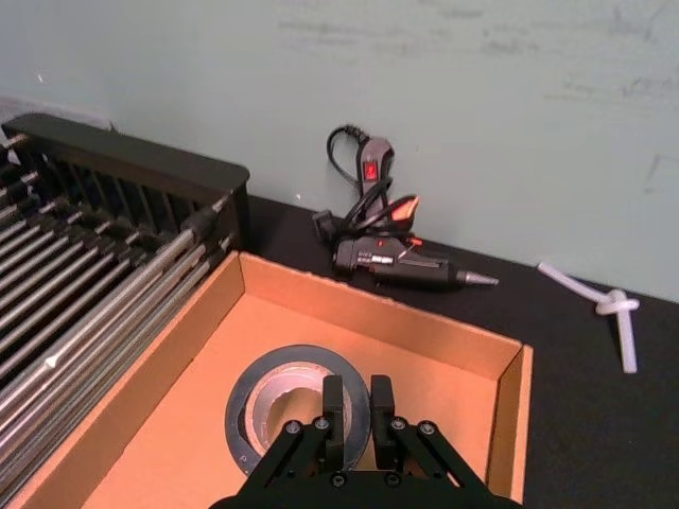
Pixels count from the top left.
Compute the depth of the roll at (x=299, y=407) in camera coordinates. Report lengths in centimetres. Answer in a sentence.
The depth of the roll at (x=299, y=407) is 25.3 cm.

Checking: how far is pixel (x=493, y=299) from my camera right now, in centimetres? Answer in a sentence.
Seen from the camera, pixel (x=493, y=299) lies at a depth of 32.3 cm.

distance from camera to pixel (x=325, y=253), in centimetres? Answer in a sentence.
The distance from the camera to pixel (x=325, y=253) is 35.5 cm.

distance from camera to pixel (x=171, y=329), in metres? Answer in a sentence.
Pixel (x=171, y=329) has a depth from the camera of 0.242 m.

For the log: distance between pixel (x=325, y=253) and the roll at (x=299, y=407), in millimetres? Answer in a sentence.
Pixel (x=325, y=253) and the roll at (x=299, y=407) are 140 mm apart.

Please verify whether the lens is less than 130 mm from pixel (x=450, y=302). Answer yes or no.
No.

